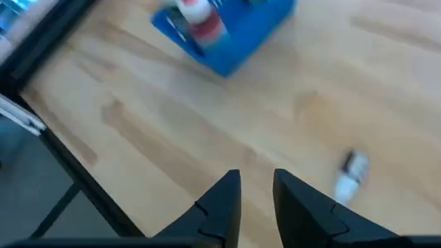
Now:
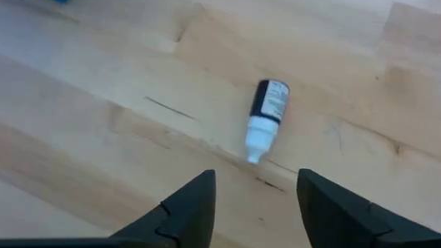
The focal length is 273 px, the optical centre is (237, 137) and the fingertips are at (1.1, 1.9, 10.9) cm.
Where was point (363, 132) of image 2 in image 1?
[424, 200]
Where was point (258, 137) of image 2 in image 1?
[345, 190]
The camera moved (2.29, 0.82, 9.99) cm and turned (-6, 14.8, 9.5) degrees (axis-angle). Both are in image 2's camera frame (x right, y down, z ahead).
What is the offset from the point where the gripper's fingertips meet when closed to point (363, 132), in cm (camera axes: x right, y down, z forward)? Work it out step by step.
Match in image 1: (424, 200)
Lens distortion: small, but the shift is too small to rely on once the turn is undone
Depth by eye ≈ 16.1 cm
Right of the camera = (x − centre x) × depth / focal length = (363 − 237) × 16.1 / 273 = 7.4 cm
Down from the camera = (y − centre y) × depth / focal length = (132 − 137) × 16.1 / 273 = -0.3 cm
From the fingertips = (right, down, depth) − fingertips = (7.4, -0.3, 16.1) − (1.1, 1.9, 10.9) = (6.3, -2.2, 5.2) cm
If I closed now, would that point be between the fingertips? no
